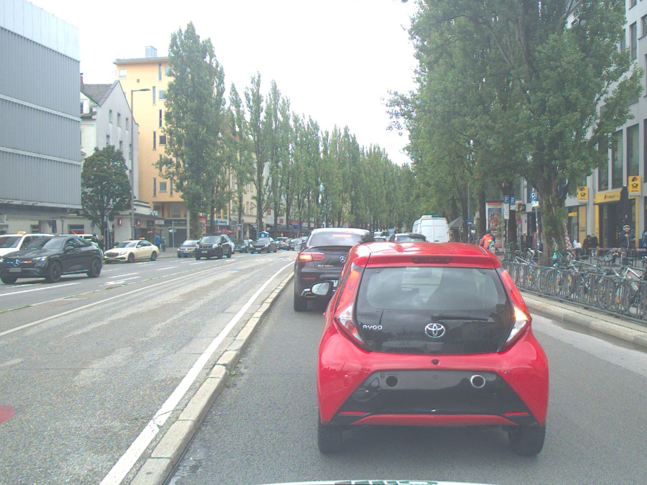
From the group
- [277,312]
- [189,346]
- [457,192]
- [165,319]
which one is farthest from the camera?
[457,192]

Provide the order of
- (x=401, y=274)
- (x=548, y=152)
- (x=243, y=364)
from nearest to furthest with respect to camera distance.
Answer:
(x=401, y=274) → (x=243, y=364) → (x=548, y=152)

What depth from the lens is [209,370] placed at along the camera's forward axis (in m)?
7.07

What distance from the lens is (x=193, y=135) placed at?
73.7 m

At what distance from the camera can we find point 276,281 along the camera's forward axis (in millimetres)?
19852

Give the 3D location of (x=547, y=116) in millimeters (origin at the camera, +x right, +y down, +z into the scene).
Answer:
(10045, -5390, 28814)

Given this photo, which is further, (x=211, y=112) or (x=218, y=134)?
(x=218, y=134)

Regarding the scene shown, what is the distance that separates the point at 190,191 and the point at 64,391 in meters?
70.2

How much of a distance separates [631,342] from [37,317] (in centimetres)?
988

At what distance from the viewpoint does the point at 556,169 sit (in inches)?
1133

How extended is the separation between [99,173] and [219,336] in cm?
6445

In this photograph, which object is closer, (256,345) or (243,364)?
(243,364)

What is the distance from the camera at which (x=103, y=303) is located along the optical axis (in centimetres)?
1393

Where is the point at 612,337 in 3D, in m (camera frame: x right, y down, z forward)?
(4.68, 1.46, 10.39)

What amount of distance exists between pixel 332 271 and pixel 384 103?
68.5ft

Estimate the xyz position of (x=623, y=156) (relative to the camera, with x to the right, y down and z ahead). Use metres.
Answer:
(19.01, -5.19, 40.60)

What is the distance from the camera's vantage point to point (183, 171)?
7591 cm

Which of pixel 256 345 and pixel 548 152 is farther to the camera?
pixel 548 152

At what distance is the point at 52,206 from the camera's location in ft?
193

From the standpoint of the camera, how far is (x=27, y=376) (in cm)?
692

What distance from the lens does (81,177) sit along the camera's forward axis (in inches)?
2490

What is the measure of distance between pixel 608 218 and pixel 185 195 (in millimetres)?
48622

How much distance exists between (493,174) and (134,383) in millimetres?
27386
